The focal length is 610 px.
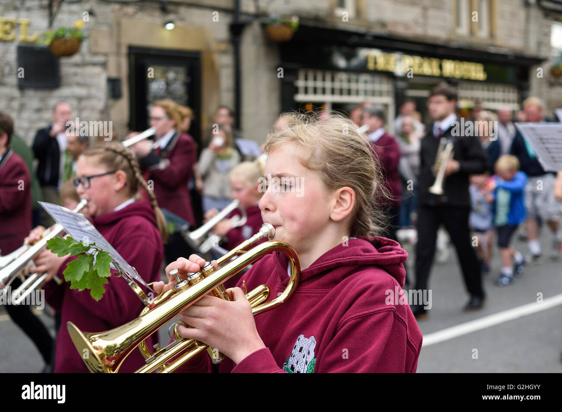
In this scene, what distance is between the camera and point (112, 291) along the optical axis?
2.65 meters

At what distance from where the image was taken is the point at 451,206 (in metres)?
6.20

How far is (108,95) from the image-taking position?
375 inches

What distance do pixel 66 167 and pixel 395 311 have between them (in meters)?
6.20

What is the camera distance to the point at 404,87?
1467 cm

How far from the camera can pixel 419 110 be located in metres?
15.3

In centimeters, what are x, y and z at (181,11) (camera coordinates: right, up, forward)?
(-168, 330, 1030)

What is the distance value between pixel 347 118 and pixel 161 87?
8514 millimetres

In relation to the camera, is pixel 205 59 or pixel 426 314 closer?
pixel 426 314

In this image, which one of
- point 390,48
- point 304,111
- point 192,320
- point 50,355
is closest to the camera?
point 192,320

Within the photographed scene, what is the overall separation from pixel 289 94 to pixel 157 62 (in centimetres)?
298

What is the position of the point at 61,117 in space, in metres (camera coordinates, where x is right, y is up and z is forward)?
(-2.78, 1.11, 7.67)

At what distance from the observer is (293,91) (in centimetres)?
1209

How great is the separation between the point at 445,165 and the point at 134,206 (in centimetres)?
402

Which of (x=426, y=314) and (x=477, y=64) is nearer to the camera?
(x=426, y=314)

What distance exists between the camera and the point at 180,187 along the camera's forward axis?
652cm

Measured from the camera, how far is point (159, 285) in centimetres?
178

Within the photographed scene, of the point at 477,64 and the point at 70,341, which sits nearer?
the point at 70,341

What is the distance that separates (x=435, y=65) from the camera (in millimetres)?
15852

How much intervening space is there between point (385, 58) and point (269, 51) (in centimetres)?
376

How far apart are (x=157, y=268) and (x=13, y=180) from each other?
2.89 m

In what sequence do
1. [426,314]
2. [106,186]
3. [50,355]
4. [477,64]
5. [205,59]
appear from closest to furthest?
[106,186] < [50,355] < [426,314] < [205,59] < [477,64]

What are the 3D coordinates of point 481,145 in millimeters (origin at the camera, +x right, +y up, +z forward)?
(2076, 623, 6285)
